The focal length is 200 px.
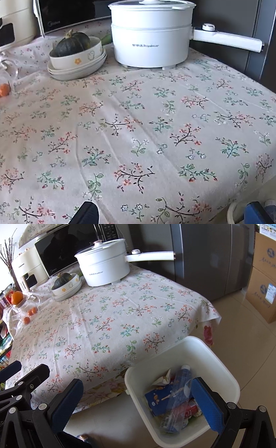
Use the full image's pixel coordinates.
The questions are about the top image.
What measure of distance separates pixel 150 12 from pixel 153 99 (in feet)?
0.685

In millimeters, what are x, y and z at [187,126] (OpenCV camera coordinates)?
(85, 25, 344)

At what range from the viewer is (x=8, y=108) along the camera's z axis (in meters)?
0.458

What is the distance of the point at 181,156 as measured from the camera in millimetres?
289

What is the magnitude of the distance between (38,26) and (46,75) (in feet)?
0.860

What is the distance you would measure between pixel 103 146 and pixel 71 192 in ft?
0.314

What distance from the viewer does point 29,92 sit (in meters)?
0.514

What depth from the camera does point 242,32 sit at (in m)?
0.598

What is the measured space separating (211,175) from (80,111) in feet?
0.942

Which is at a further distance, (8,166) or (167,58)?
(167,58)

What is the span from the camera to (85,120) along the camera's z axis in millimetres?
386

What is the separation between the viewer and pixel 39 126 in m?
0.384

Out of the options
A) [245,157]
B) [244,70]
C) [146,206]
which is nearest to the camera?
[146,206]

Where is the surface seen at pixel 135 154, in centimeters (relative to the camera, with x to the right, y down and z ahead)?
(-0.4, 6.5, 30.2)

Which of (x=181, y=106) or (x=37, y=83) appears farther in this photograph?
(x=37, y=83)

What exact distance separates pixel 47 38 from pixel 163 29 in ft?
1.334

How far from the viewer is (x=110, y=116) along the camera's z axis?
0.384 meters

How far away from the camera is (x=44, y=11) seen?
0.527m

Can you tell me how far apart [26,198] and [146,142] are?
0.212 meters

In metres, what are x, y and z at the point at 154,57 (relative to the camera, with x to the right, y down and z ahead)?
(0.038, -0.139, 0.504)

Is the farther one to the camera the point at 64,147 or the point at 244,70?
the point at 244,70

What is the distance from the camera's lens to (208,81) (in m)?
0.475

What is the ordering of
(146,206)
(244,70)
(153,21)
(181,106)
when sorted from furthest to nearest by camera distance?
(244,70)
(153,21)
(181,106)
(146,206)
